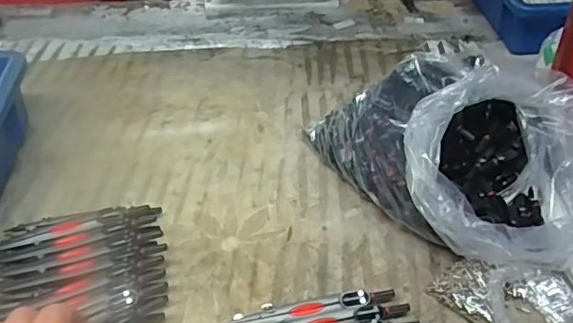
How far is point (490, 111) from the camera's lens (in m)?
0.520

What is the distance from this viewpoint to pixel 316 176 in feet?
1.802

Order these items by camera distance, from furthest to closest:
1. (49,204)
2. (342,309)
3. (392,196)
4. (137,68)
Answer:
(137,68) → (49,204) → (392,196) → (342,309)

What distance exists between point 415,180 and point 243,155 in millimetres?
211

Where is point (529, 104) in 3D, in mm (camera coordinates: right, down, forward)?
(225, -53, 495)

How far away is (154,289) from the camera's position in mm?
422

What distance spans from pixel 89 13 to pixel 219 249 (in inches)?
19.39

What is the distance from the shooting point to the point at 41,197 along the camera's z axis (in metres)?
0.539

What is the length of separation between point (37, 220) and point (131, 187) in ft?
0.280

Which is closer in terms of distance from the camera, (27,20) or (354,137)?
(354,137)

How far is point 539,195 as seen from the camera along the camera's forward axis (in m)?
0.494

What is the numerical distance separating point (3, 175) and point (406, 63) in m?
0.401

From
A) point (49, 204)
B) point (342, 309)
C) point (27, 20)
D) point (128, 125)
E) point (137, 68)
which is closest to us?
point (342, 309)

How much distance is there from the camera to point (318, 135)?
566 millimetres

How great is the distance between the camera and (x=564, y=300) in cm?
41.0

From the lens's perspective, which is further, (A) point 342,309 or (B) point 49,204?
(B) point 49,204

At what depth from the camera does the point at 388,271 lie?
0.455 m

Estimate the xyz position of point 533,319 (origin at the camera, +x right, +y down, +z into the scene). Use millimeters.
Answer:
(191, 123, 413)

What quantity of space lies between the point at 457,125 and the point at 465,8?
1.259 feet

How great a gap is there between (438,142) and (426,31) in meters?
0.375

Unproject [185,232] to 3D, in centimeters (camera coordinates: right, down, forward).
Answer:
(-8.8, 6.3, 49.0)

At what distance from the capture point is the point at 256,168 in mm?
562
